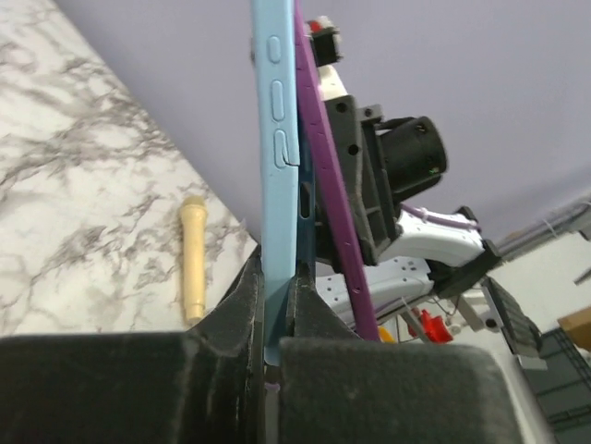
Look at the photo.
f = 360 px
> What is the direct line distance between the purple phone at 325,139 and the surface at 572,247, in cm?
328.1 centimetres.
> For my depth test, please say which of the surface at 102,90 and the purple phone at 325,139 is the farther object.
The surface at 102,90.
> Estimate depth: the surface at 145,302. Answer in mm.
498 millimetres.
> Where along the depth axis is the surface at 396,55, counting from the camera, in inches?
25.7 inches.
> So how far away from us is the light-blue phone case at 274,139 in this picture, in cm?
11.1 centimetres.
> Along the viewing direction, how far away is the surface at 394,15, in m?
0.626 metres.
